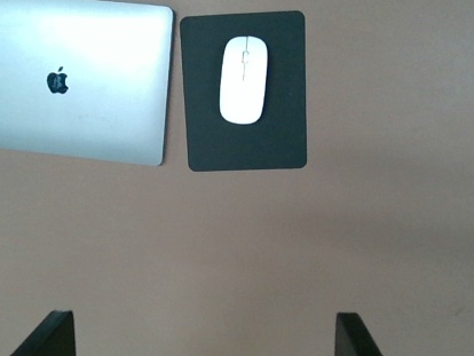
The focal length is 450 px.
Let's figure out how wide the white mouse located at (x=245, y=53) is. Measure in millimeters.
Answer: 59 millimeters
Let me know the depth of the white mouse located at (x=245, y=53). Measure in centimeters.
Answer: 57.8 centimeters
